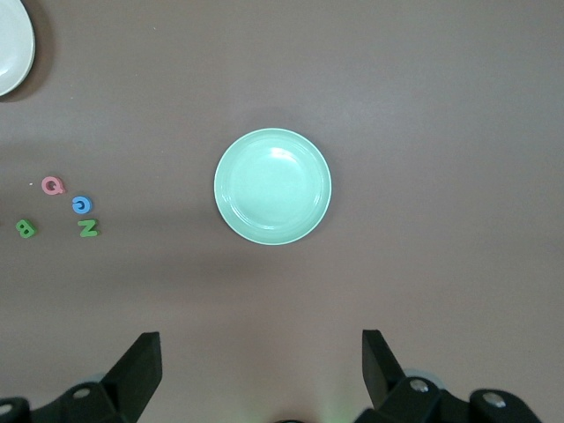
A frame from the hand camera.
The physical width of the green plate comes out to 20 cm.
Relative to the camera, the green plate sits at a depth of 59 cm.
